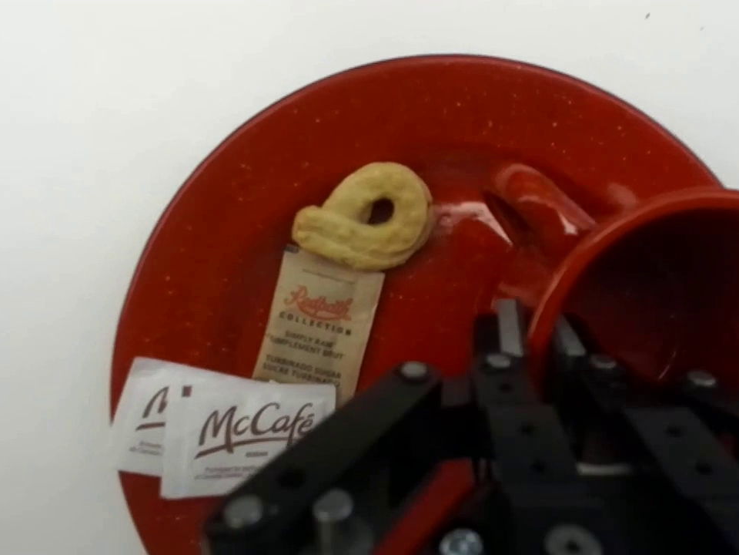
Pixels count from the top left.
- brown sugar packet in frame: Yes
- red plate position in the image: 455,100
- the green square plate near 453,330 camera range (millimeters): Not in this picture
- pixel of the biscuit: 362,233
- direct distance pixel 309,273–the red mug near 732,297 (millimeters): 151
